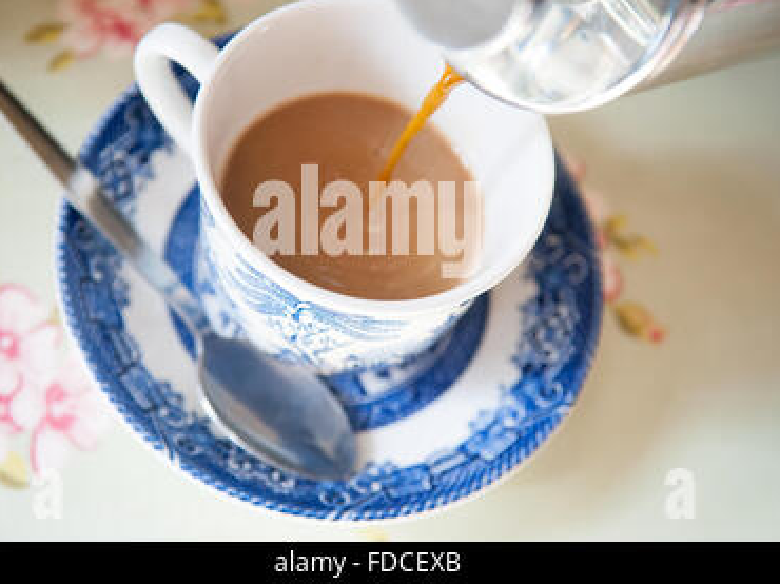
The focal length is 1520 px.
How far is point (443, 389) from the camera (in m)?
0.369
